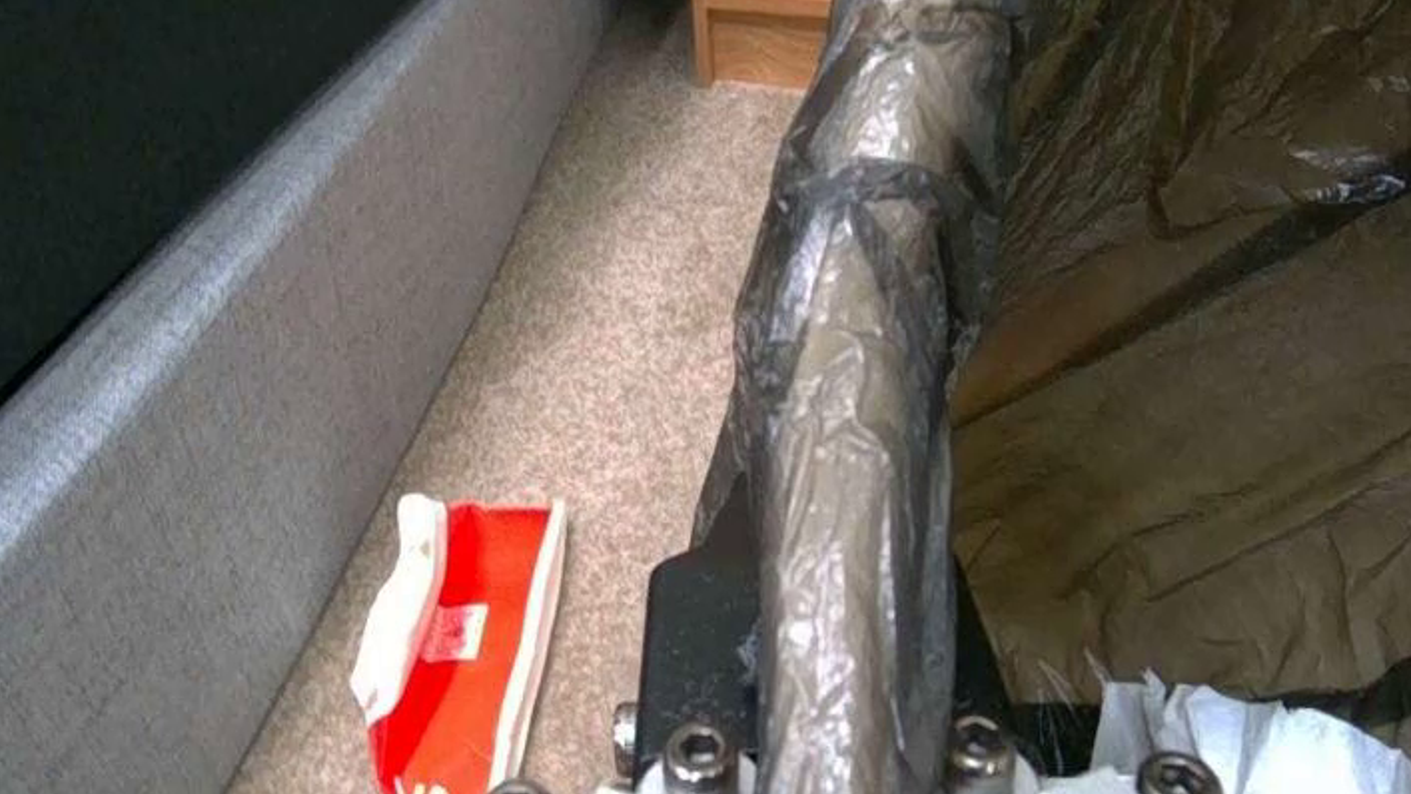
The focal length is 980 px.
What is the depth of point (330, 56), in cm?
54.9
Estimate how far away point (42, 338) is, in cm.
43.6
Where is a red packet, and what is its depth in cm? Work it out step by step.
Pixel: (452, 655)
Edges: (363, 631), (539, 675)
Apparent size = √((539 - 363)² + (675 - 631)²) = 181 px
True size ≈ 9.9 cm
Depth = focal length × true size / apparent size = 980 × 9.9 / 181 = 53.6 cm
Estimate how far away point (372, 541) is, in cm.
60.9
